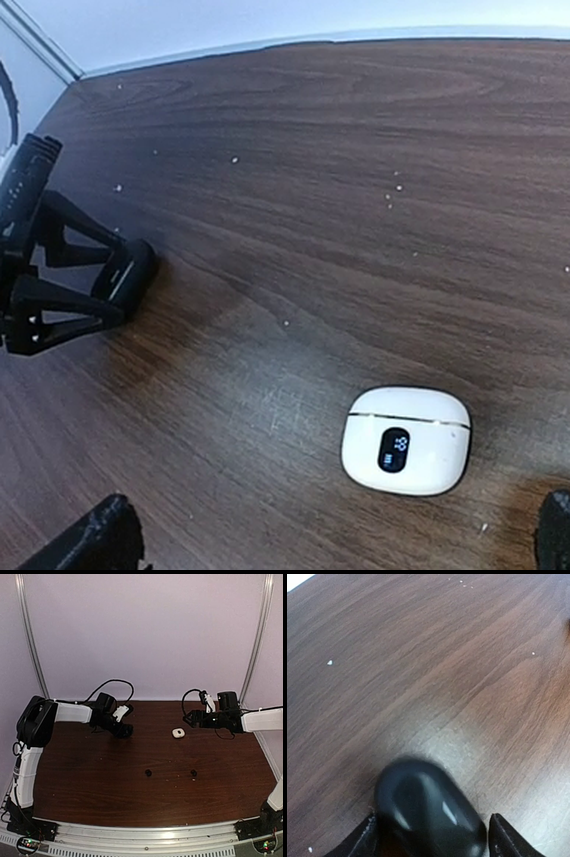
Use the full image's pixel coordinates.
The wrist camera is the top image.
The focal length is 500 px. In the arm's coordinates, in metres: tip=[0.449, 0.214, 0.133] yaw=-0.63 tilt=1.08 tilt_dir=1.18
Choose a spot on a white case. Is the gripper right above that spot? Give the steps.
White case: pixel (405, 439)
Where the gripper would land: (459, 542)
Error right in the picture ≈ -0.013 m
Error up in the picture ≈ 0.043 m
Picture right, in the arm's axes = (cos(yaw), sin(yaw)) = (cos(-0.63), sin(-0.63)) = (0.808, -0.589)
Picture up, in the arm's axes = (-sin(yaw), cos(yaw)) = (0.589, 0.808)
Move = error right × picture right + error up × picture up = -0.013 × (0.808, -0.589) + 0.043 × (0.589, 0.808) = (0.015, 0.042) m
New position = tip + move = (0.449, 0.214) + (0.015, 0.042) = (0.464, 0.256) m
Length of the move = √(0.015² + 0.042²) = 0.045 m
Lined up (within 0.02 m)? 0.045 ≥ 0.02, so no
